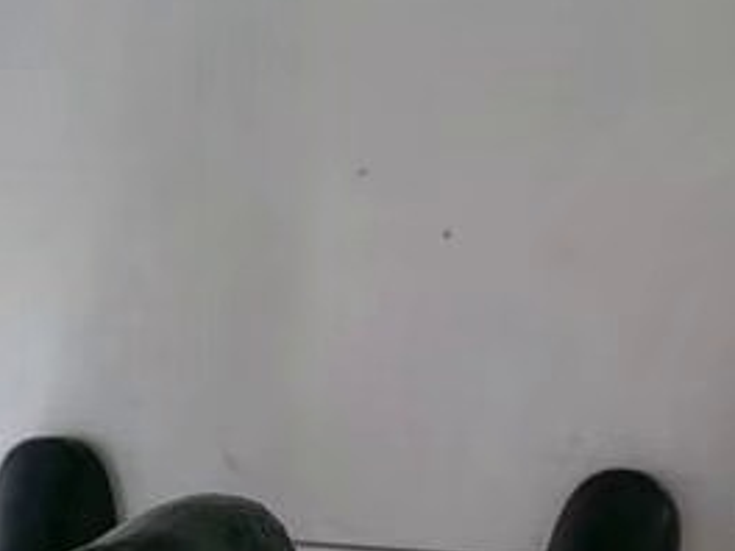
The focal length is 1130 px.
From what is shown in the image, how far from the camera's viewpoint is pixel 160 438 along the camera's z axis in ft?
2.121

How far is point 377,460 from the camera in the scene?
61.7 cm

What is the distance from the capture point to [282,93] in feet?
2.130

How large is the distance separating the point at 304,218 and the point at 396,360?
0.094 m

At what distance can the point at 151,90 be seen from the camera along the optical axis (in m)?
0.667

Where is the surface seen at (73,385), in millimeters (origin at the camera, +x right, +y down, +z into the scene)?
(-164, 64, 662)

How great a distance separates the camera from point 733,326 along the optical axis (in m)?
0.582

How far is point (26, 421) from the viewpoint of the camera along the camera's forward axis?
0.666 metres

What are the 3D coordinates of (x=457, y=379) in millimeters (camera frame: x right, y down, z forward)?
(50, 57, 612)

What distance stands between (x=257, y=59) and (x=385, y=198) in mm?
106

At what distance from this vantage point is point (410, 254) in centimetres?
62.5

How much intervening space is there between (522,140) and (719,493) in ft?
0.717

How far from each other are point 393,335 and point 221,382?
0.331ft

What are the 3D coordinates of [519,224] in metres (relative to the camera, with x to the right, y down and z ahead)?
(0.083, -0.027, 0.614)

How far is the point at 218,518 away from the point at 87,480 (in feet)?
1.847

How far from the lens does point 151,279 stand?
65.7 cm

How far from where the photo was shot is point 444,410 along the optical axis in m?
0.612

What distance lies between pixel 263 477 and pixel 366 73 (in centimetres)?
22.9
